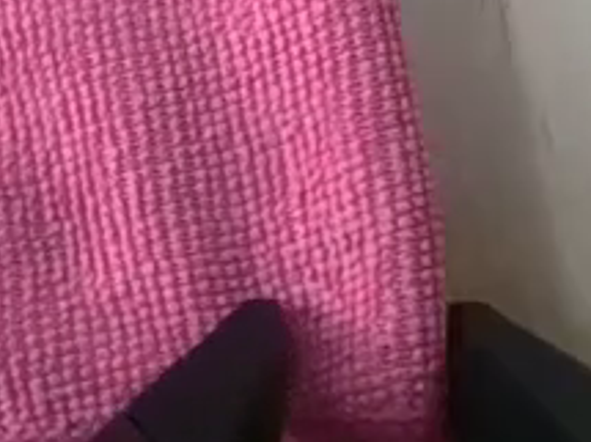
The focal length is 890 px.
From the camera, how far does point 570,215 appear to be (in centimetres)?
11.0

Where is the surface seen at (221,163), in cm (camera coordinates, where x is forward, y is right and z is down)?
(11.1, -0.9, -0.7)

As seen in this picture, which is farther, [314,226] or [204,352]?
[314,226]

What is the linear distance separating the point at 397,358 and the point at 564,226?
0.089 ft

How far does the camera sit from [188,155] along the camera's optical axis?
4.37 inches

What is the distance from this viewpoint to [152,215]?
4.31 inches

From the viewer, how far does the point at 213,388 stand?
0.08 meters

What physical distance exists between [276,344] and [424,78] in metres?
0.04

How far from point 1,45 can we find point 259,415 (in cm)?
6.1

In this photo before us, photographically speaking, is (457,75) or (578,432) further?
(457,75)

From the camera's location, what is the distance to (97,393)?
0.355ft

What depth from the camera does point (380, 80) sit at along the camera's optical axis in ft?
0.35

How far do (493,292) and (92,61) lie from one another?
5.8cm

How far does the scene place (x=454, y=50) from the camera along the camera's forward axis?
0.369ft

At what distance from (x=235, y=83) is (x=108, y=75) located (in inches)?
0.63

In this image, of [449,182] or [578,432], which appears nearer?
[578,432]

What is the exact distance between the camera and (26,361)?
0.358ft

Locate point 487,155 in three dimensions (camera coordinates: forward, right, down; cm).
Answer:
(11.1, 2.4, -0.8)

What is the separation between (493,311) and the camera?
10.0cm

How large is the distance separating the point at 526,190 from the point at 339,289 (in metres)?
0.03

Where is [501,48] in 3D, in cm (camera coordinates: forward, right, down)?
(11.2, 2.6, -2.2)
